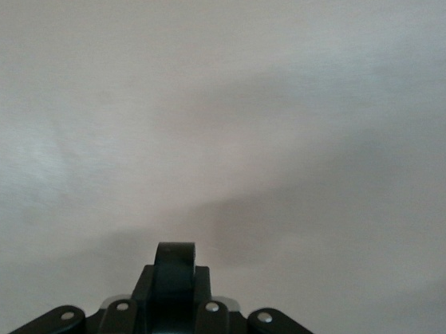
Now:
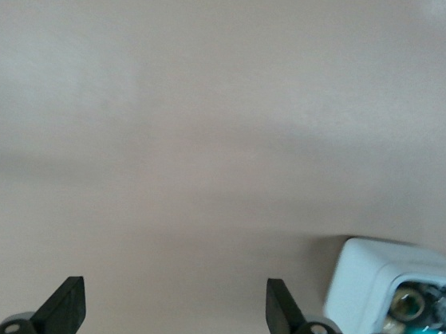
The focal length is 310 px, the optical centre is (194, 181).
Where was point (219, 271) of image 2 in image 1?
out of view
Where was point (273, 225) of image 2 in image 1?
[395, 288]
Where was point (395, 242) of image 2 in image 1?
out of view
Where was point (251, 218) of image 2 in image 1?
[350, 290]
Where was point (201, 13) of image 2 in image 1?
out of view
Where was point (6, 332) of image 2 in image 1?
on the gripper
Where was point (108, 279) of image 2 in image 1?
out of view
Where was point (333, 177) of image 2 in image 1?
out of view
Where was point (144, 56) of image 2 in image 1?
[46, 102]
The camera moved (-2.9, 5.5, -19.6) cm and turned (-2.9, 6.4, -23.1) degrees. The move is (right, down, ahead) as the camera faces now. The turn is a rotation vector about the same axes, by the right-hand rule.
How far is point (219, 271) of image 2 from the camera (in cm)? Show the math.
In image 1: out of view, so can't triangulate
Estimated depth ~ 46.8 cm
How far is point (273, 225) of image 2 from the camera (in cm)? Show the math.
In image 1: (395, 288)
Lens distortion: small
With the camera's turn undone = (395, 288) rotated by (2.9, -6.4, 23.1) degrees = (297, 324)
Parallax in y = 324 - 225 = 99 px
Pixels from centre = 324 - 181 = 143 px
Depth = (focal length * move down - pixels from centre * move ahead) / parallax = (310 * 5.5 - 143 * (-19.6)) / 99 = (1705 - (-2802.8)) / 99 = 4507.8 / 99 = 45.5 cm
